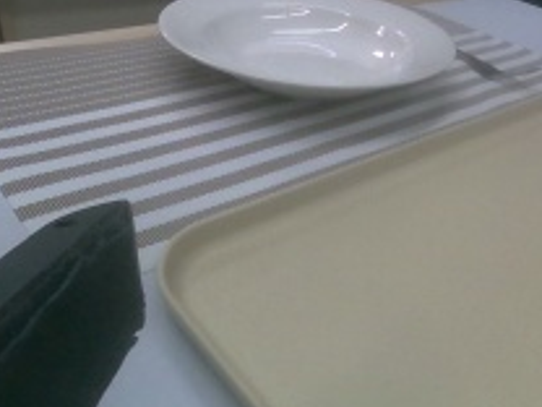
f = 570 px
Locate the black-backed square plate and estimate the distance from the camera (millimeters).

no black-backed square plate in view

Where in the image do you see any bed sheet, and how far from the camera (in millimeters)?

no bed sheet in view

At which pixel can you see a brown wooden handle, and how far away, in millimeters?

can't see any brown wooden handle

is there a plate here
Answer yes or no.

yes

How far does the tray at <527, 293> sit from the spot at pixel <472, 272>?

25 mm

